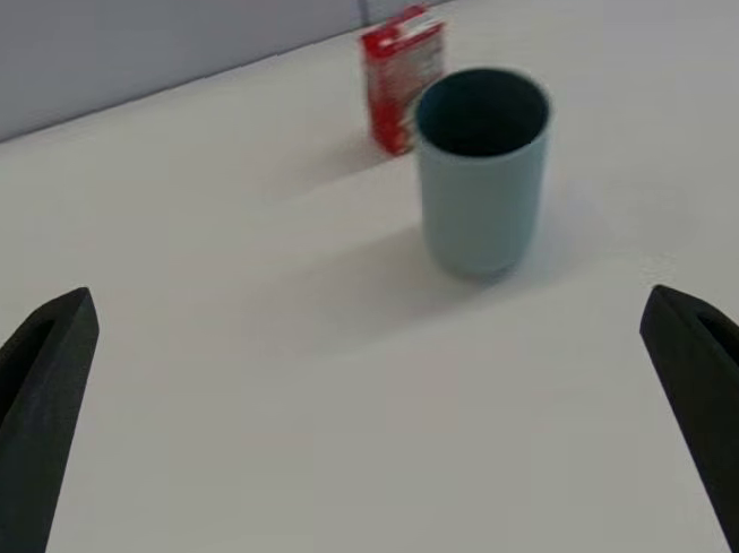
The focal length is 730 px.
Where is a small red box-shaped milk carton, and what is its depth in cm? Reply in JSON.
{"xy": [401, 43], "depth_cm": 44.3}
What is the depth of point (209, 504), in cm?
39.4
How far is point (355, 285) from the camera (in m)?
0.456
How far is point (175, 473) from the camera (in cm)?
40.8
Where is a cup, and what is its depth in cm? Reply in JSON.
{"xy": [481, 111], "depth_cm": 40.6}
